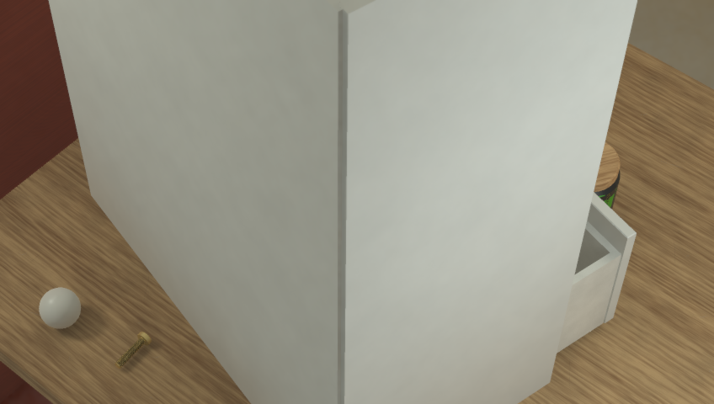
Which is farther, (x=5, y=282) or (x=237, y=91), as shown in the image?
(x=5, y=282)

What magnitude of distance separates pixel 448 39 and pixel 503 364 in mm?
506

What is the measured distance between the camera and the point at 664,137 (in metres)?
1.66

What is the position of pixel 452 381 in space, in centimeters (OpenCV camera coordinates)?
(8.7, 16.4, 129.4)

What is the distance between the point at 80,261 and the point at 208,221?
0.33 m

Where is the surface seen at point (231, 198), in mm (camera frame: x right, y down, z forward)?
(-103, -3, 1168)

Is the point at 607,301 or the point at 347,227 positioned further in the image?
the point at 607,301

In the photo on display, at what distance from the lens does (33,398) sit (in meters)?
2.18

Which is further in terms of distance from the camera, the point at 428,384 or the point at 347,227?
the point at 428,384

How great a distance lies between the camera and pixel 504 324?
1279mm

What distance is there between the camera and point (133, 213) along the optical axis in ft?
4.82

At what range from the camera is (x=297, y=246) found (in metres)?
1.09

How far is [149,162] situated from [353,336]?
0.32 metres

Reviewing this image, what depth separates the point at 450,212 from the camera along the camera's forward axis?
107.2cm

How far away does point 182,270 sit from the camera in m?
1.41

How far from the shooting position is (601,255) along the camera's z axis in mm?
1404

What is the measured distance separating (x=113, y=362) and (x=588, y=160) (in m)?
0.57
